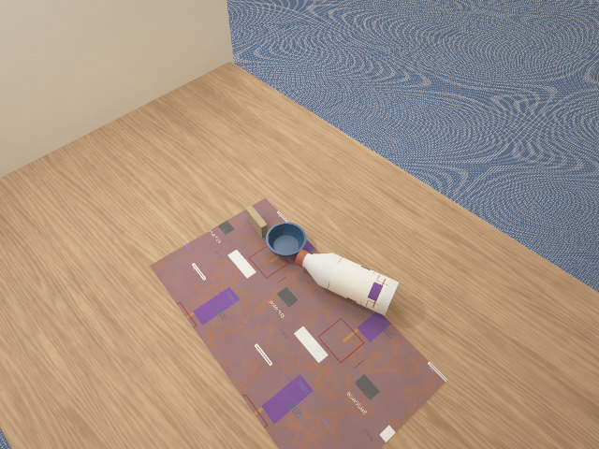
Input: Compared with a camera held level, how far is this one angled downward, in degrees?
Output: 53 deg
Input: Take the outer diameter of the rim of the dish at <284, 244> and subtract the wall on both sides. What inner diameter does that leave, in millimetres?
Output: 67 mm
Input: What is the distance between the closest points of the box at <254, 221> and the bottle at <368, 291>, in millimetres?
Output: 86 mm
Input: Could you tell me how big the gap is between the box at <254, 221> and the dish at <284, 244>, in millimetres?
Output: 6 mm
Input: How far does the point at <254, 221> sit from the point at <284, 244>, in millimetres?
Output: 74 mm
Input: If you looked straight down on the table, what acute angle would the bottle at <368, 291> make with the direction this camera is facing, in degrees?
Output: 64 deg
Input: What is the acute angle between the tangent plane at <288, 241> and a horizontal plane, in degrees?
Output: 0 deg
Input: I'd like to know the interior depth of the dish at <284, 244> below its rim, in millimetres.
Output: 23 mm
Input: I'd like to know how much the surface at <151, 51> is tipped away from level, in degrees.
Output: 90 deg
